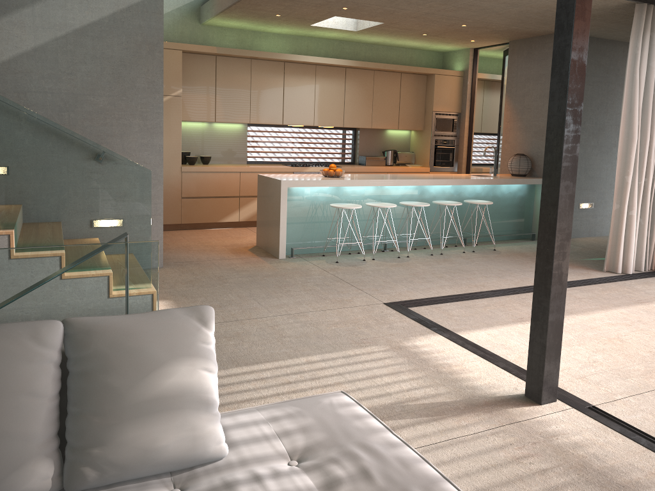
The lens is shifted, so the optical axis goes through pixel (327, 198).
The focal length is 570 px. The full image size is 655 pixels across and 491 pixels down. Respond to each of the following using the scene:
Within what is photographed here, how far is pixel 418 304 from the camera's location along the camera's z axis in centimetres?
490

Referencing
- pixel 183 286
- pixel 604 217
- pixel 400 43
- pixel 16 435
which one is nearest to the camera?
pixel 16 435

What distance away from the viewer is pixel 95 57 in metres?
5.34

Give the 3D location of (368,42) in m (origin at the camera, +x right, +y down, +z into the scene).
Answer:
(0.68, -2.59, 9.41)

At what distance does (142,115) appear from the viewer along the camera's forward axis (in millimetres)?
5582

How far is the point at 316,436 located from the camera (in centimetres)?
200

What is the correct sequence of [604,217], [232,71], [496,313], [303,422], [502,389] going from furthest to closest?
[604,217], [232,71], [496,313], [502,389], [303,422]

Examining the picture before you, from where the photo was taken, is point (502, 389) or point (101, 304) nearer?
point (101, 304)

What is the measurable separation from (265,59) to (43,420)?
7225 mm

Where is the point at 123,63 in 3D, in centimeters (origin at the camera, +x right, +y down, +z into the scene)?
(-196, -130, 545)

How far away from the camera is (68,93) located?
5.27 m

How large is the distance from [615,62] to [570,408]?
270 inches

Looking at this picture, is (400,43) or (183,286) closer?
(183,286)

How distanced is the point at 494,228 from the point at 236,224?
3.71m

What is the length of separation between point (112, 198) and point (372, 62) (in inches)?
222

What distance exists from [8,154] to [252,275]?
2508mm

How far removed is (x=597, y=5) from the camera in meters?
6.24

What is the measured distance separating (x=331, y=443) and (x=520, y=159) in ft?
23.0

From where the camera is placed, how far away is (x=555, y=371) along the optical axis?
315cm

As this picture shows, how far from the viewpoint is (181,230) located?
795 centimetres

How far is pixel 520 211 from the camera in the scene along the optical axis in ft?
26.8

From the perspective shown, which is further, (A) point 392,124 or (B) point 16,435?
(A) point 392,124

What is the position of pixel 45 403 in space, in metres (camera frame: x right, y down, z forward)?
(-0.81, 0.59, 1.63)
